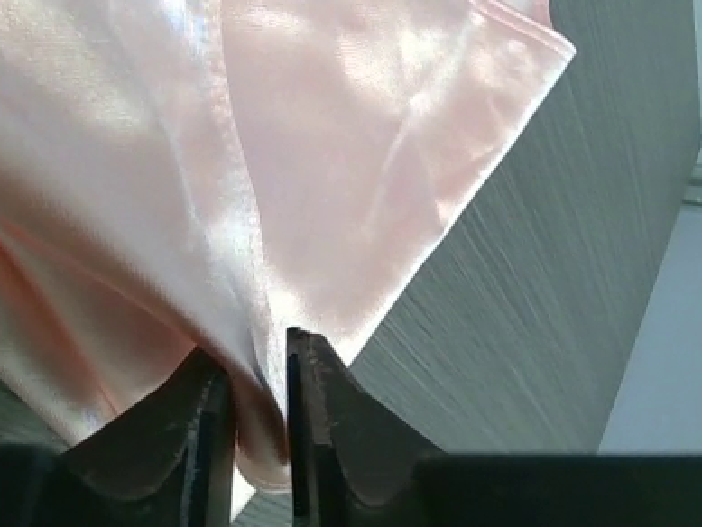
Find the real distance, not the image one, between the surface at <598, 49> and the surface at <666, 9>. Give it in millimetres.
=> roughly 134 millimetres
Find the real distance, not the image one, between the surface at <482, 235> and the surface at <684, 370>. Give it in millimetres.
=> roughly 387 millimetres
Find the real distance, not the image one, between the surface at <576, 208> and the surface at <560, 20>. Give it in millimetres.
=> roughly 112 millimetres
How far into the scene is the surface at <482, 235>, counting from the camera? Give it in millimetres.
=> roughly 307 millimetres
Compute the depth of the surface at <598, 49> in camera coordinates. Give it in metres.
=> roughly 0.384 metres
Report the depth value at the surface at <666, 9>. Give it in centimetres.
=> roughly 48.1 centimetres
